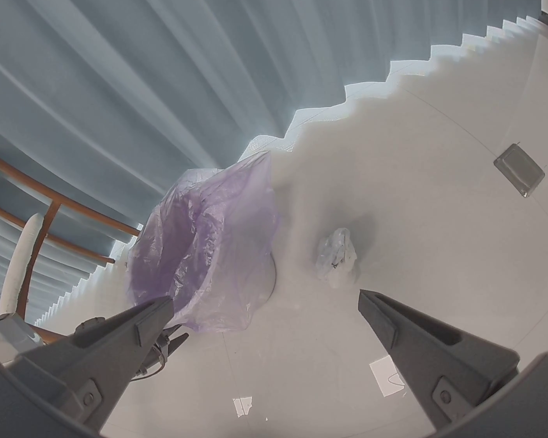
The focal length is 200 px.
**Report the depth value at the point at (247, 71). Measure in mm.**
Approx. 432 millimetres.

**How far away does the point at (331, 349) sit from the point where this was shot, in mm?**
Approx. 363 millimetres.

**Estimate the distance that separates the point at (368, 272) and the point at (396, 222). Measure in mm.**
Approx. 124 millimetres.

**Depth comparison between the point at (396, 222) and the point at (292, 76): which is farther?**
The point at (292, 76).

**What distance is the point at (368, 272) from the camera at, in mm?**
Approx. 392 millimetres.

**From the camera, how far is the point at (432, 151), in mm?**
Approx. 414 millimetres.

